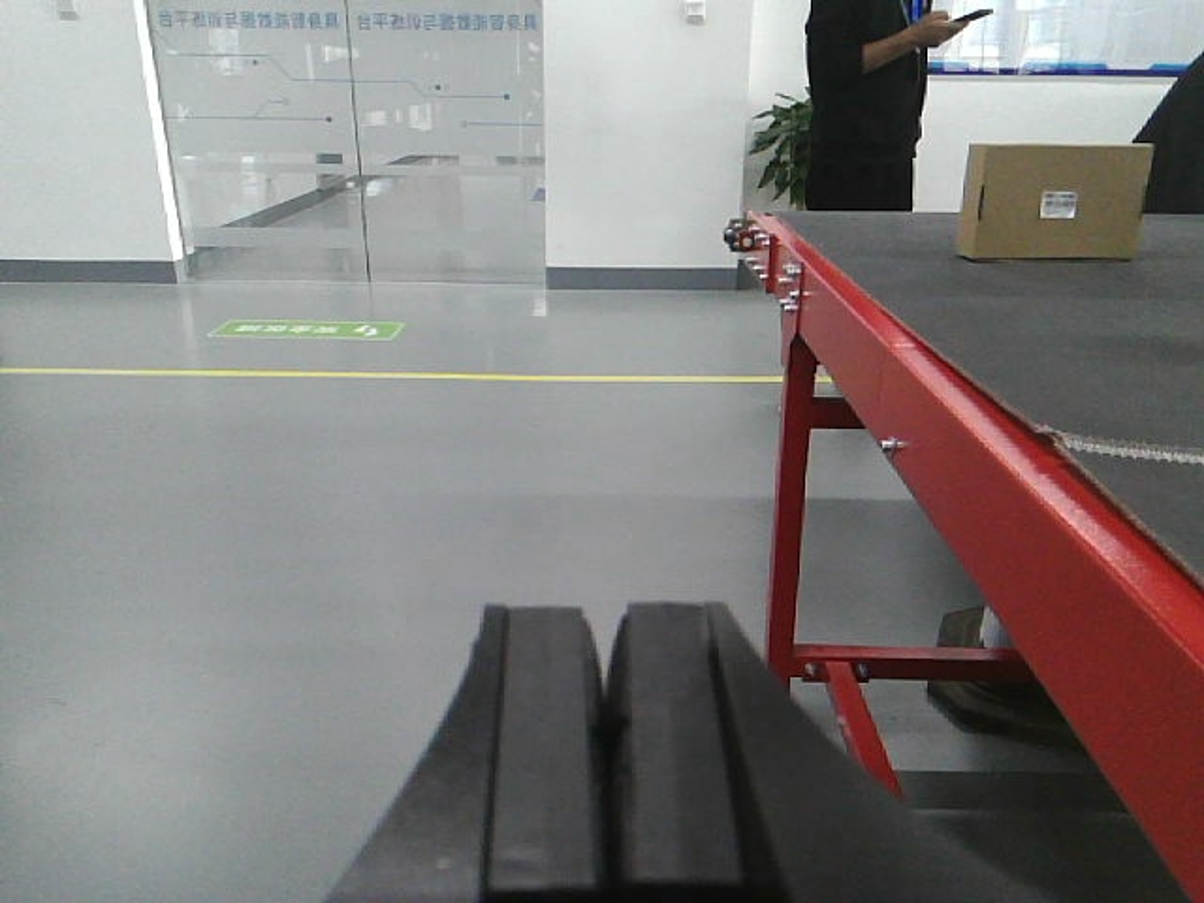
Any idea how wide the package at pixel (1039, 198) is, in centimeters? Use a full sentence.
The package at pixel (1039, 198) is approximately 15 centimeters in width.
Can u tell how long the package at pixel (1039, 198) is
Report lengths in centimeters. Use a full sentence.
The true length of the package at pixel (1039, 198), not its pixel size, is 24 centimeters.
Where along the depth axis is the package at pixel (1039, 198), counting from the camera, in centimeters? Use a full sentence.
Along the camera's viewing axis, the package at pixel (1039, 198) is 127 centimeters out.
